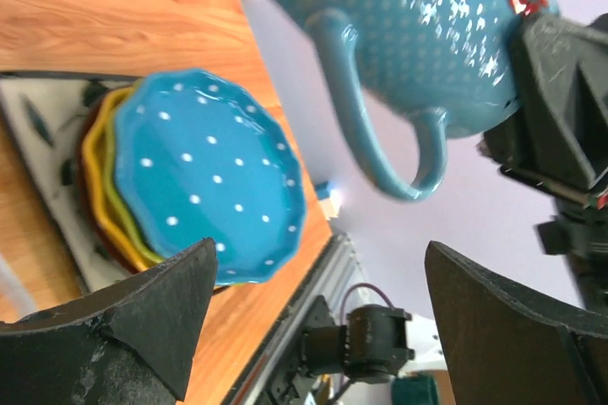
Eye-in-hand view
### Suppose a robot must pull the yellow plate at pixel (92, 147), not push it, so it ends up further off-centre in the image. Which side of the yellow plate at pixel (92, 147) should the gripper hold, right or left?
Left.

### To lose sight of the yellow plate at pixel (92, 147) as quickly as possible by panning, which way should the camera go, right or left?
Right.

